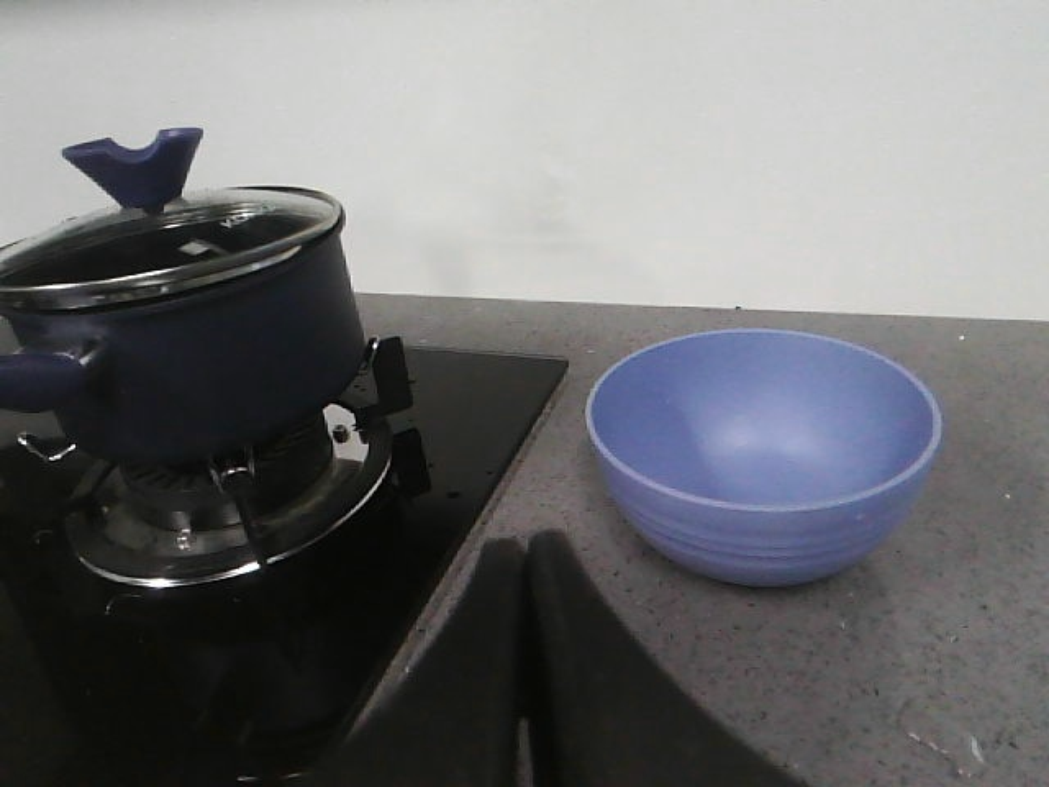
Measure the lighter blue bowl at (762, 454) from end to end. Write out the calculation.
Actual span ≈ 12.7 cm
Edges: (599, 457), (933, 457)
Span in the image = 933 − 599 = 334 px
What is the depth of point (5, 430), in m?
0.558
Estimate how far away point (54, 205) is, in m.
0.762
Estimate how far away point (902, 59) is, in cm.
50.2
